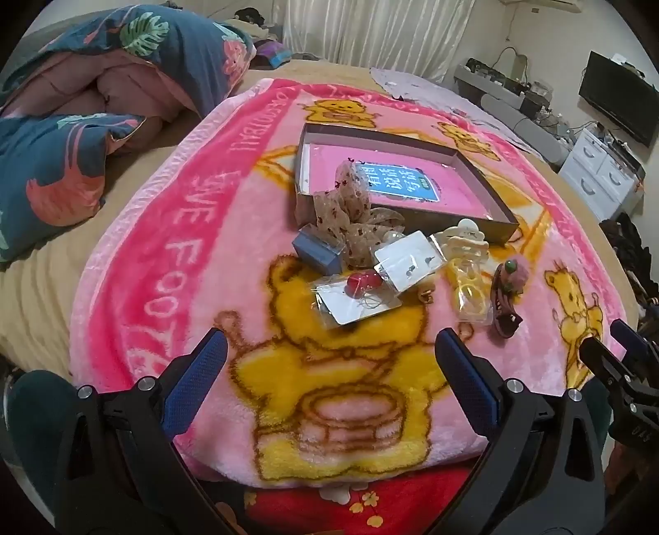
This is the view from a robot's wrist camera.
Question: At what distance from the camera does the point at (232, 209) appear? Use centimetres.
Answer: In camera coordinates, the point at (232, 209) has a depth of 27.5 cm.

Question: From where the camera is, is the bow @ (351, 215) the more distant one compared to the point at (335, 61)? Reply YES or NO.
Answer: NO

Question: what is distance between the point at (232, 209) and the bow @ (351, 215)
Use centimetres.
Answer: The distance of the point at (232, 209) from the bow @ (351, 215) is about 14.1 cm.

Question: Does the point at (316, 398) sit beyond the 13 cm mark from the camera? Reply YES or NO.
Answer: YES

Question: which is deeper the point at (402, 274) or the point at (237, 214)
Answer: Of the point at (402, 274) and the point at (237, 214), the one with the larger depth is the point at (237, 214).

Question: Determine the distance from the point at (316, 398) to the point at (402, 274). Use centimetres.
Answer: The distance separating the point at (316, 398) and the point at (402, 274) is roughly 11.9 cm.

